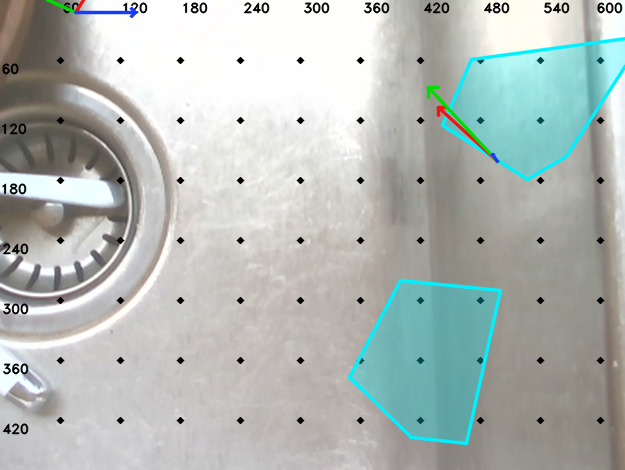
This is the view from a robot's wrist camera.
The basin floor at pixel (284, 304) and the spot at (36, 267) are 0.11 m apart.
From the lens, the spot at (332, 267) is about 0.42 m away.
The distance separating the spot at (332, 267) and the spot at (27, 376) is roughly 0.14 m.
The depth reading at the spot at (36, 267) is 0.41 m.
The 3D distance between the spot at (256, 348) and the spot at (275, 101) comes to 0.11 m.
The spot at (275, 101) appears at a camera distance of 0.42 m.
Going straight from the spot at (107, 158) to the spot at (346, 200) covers 0.11 m.
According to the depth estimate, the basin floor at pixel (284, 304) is 0.41 m from the camera.
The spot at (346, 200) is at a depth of 0.42 m.
